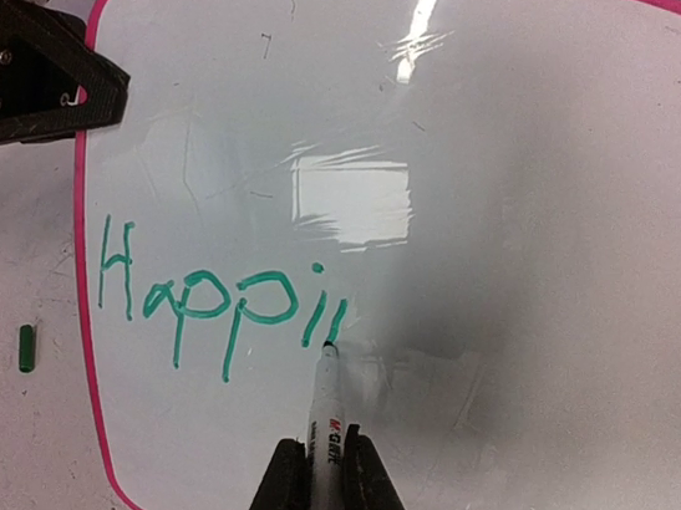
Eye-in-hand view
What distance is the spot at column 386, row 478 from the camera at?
Around 7.4 centimetres.
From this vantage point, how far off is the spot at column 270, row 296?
14.9 centimetres, roughly.
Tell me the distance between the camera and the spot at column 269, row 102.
Looks like 13.3 centimetres.
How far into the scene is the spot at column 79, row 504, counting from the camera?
It's about 21.8 centimetres away.
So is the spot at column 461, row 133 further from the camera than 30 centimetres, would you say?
No.
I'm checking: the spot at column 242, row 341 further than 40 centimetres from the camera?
No.
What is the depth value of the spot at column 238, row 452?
The spot at column 238, row 452 sits about 17.0 centimetres away.
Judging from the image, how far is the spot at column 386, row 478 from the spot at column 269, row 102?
About 11.4 centimetres.
